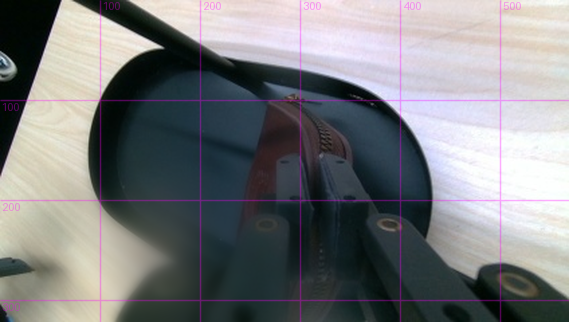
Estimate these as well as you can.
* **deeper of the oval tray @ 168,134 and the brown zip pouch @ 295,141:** the oval tray
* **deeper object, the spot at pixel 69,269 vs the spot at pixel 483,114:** the spot at pixel 69,269
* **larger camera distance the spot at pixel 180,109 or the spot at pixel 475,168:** the spot at pixel 180,109
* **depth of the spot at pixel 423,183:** 17.2 centimeters
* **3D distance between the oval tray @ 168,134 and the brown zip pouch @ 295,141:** 17.5 centimeters
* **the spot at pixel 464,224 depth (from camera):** 16.2 centimeters
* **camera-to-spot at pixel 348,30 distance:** 20.6 centimeters
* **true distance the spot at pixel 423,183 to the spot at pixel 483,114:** 5.1 centimeters
